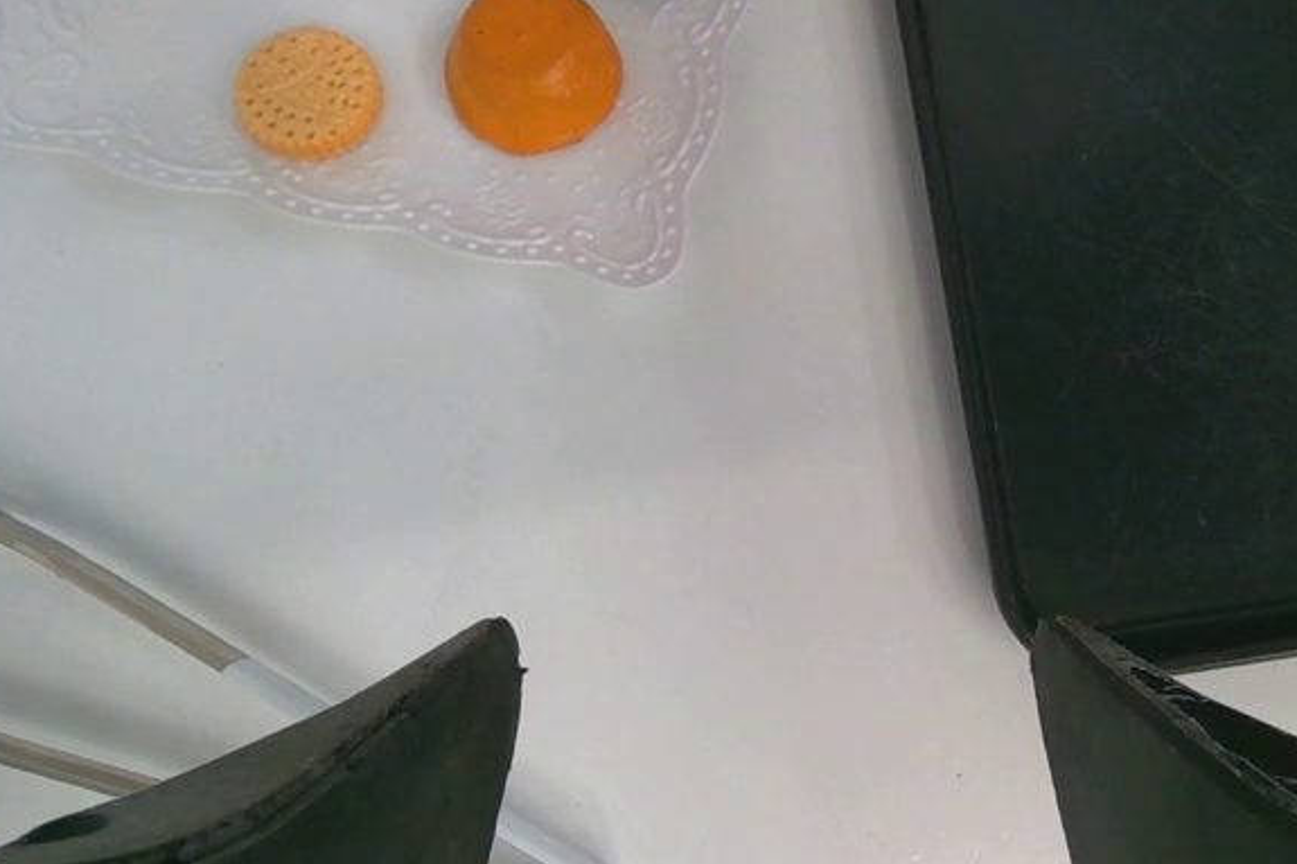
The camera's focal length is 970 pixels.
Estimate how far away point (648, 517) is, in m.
0.34
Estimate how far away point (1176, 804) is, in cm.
9.5
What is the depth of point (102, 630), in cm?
32.0
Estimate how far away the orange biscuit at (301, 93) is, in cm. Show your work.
Actual size ≈ 4.9 cm
Edges: (235, 93), (382, 93)
Size in pixels = 382 - 235 = 147 px
Distance = focal length · actual size / size in pixels = 970 · 4.9 / 147 = 32.3 cm
